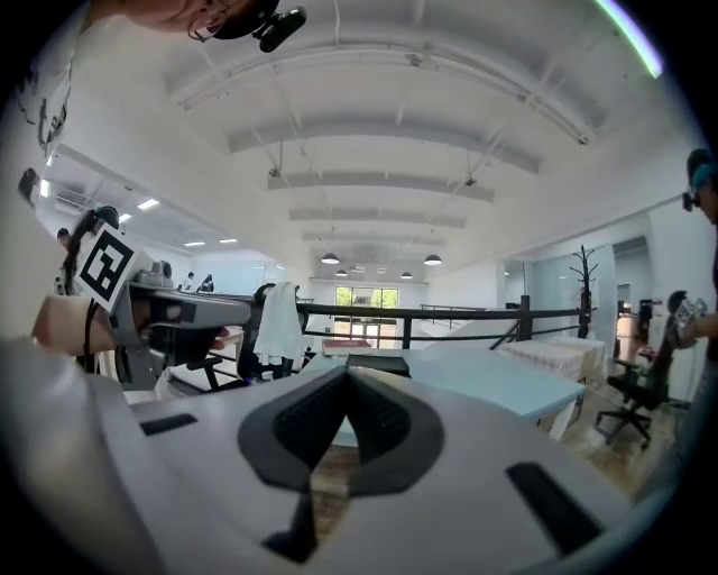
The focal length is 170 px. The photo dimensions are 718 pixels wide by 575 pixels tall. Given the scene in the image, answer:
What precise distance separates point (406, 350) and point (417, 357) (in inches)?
6.27

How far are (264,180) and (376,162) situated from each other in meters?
2.481

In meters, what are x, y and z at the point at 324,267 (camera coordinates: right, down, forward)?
(-1.275, -0.765, 7.018)

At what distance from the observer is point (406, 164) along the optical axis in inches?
115.30

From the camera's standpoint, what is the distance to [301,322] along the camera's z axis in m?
1.031

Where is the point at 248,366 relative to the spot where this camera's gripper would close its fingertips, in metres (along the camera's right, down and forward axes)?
(-0.702, 0.483, 0.853)

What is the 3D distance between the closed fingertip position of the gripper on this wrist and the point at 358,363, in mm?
603

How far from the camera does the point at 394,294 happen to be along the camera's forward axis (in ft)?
23.228

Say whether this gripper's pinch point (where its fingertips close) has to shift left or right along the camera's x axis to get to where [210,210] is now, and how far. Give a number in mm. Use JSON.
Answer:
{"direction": "left", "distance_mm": 2594}

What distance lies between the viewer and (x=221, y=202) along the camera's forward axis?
2.542m

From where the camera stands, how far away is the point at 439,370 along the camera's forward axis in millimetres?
751

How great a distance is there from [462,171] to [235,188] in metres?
4.739

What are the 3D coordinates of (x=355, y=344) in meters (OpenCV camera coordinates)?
(-0.001, 0.342, 0.968)

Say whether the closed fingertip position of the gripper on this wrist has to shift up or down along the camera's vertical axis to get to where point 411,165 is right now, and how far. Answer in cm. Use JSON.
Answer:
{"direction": "up", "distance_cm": 251.5}

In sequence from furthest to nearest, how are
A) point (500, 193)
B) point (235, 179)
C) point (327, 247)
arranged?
point (327, 247) → point (500, 193) → point (235, 179)

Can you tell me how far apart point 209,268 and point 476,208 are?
863.1cm

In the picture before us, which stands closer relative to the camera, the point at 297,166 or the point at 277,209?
the point at 297,166

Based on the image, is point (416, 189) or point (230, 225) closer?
point (230, 225)

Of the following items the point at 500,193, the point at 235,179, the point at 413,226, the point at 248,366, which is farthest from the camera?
the point at 413,226

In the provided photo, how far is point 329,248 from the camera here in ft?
21.483

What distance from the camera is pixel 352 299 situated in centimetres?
685.3

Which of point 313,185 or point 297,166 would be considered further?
point 313,185

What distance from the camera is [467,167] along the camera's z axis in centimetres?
269.6

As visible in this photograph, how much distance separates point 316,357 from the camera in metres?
0.873

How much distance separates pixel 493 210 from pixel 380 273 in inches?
181.76

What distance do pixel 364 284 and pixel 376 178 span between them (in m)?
4.238

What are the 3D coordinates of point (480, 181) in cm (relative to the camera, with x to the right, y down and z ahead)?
(283.6, -236.7, 295.9)
